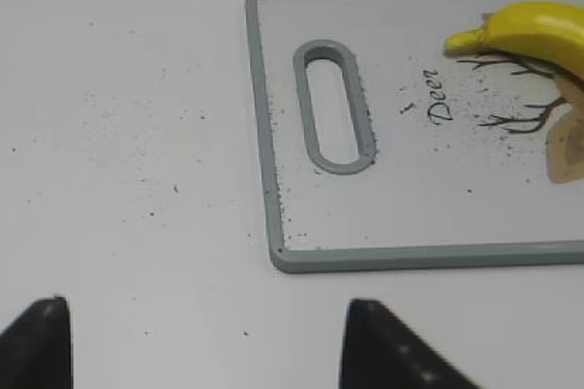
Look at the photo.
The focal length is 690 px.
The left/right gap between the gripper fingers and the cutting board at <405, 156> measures 11.9 cm to the right.
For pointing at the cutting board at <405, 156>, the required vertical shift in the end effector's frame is down.
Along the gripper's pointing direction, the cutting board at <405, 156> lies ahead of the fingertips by 28.0 cm.
